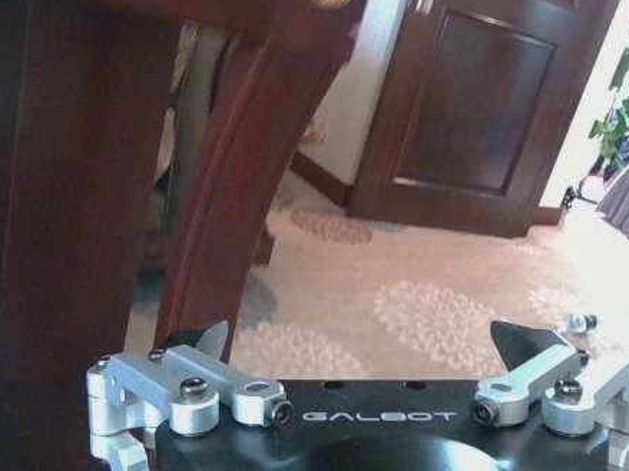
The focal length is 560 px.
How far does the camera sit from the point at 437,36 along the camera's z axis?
1767 millimetres

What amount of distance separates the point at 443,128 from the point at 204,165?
1624 mm

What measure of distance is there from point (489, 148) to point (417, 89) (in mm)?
400

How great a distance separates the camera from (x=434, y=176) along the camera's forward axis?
2025mm

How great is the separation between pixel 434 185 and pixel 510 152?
1.088 feet

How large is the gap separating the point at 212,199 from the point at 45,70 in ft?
1.046

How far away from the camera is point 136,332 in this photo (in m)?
1.109

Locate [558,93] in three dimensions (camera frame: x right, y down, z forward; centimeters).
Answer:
(90.4, -52.6, 201.5)

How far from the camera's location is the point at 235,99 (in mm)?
407

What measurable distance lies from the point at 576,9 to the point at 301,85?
72.56 inches

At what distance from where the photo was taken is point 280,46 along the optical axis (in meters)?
0.385

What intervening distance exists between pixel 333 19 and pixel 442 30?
1.519 m

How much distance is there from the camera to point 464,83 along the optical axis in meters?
1.881

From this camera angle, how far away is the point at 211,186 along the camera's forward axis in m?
0.441

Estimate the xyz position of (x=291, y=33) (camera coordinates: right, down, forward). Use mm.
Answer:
(-16, -141, 382)

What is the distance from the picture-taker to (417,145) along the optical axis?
1.944 metres

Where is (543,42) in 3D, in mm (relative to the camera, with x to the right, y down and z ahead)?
(800, -675, 1884)

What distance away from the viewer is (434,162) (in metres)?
1.996
